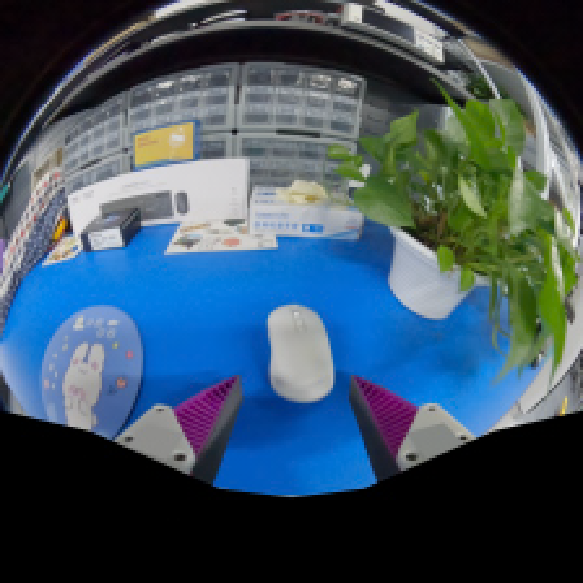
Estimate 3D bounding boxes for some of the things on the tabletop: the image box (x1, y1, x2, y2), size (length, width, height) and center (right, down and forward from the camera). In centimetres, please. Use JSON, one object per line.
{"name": "white computer mouse", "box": [268, 305, 336, 403], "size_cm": [10.8, 5.8, 3.2], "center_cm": [0.7, 6.2, 22.7]}

